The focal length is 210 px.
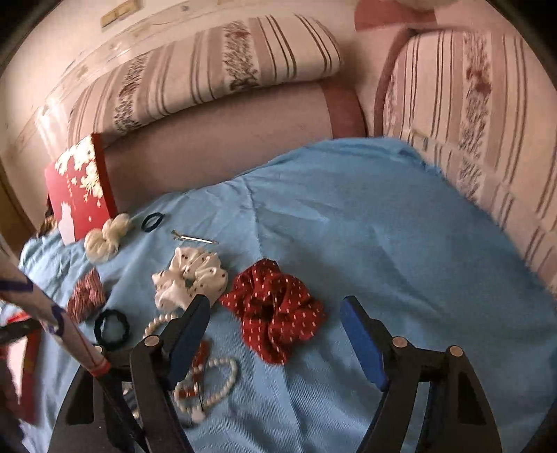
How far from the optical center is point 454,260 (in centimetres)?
18.6

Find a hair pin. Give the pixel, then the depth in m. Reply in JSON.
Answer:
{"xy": [193, 238], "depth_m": 0.305}

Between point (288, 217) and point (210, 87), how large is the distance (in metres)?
0.304

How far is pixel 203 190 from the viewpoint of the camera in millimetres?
427

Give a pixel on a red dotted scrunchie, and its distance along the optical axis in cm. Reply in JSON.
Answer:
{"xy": [275, 314], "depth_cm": 16.5}

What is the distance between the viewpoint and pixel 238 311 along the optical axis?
0.185 meters

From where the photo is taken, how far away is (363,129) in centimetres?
44.5

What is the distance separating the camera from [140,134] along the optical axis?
15.27 inches

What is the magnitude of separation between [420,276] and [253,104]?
439mm

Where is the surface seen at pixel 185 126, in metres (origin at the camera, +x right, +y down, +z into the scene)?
(-0.200, -0.253, 0.397)

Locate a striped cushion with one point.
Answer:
(487, 115)

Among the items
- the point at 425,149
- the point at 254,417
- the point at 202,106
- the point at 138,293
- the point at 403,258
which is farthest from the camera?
the point at 202,106

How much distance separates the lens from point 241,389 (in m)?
0.153

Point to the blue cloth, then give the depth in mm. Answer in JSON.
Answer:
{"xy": [383, 227], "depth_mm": 245}

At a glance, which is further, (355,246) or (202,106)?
(202,106)

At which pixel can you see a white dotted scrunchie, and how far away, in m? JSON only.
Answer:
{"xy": [190, 275], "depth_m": 0.217}

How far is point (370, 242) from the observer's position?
0.233 metres

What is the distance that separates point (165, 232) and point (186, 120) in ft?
0.855

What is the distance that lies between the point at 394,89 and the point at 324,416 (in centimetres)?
57.1

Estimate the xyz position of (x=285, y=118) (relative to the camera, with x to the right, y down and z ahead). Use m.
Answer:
(0.024, -0.265, 0.414)

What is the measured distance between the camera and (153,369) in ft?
0.181

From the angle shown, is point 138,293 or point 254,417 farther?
point 138,293
